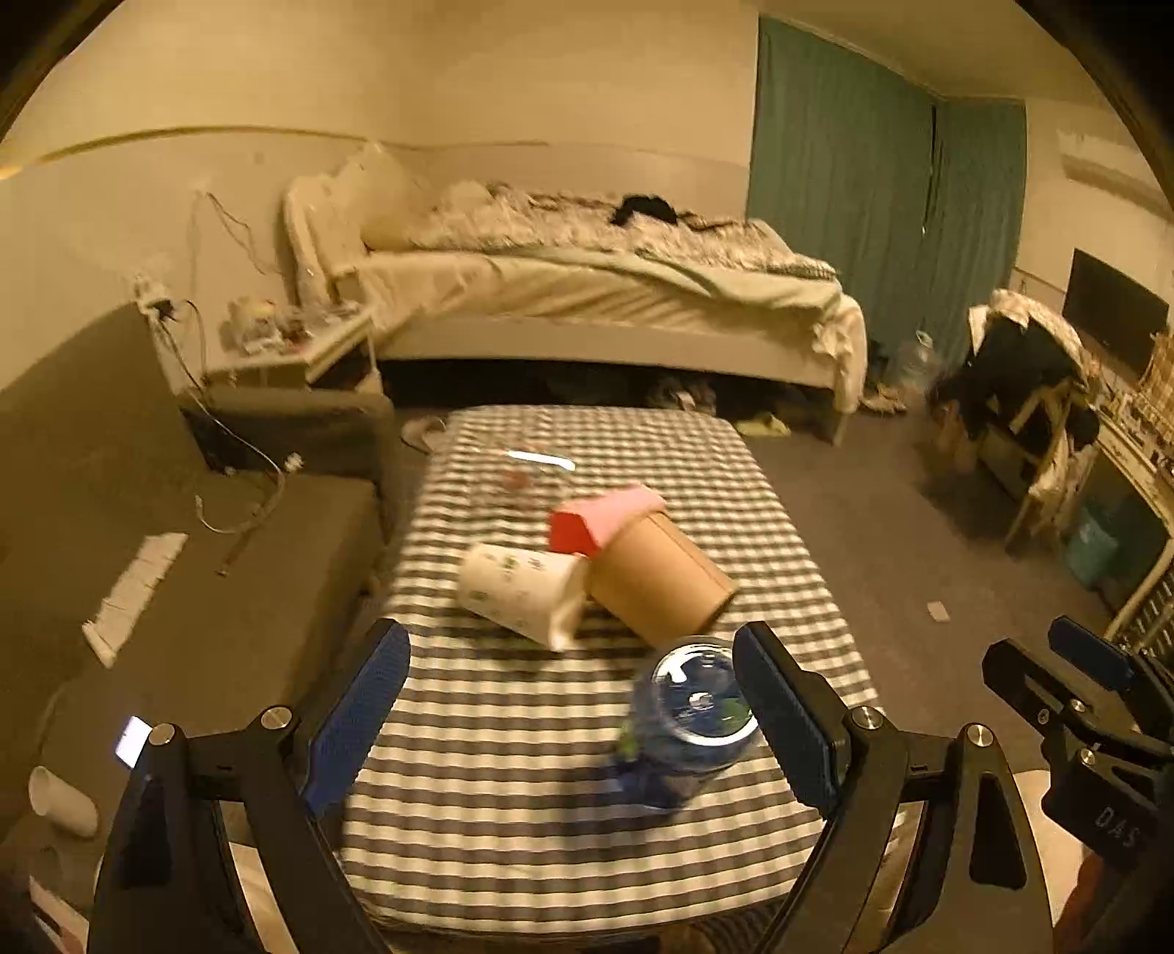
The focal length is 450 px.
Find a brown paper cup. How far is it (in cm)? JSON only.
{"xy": [650, 577], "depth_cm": 30.1}
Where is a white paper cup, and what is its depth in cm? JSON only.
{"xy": [527, 591], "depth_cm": 29.8}
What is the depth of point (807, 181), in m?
2.19
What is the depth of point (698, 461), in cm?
54.1
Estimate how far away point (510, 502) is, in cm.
45.8
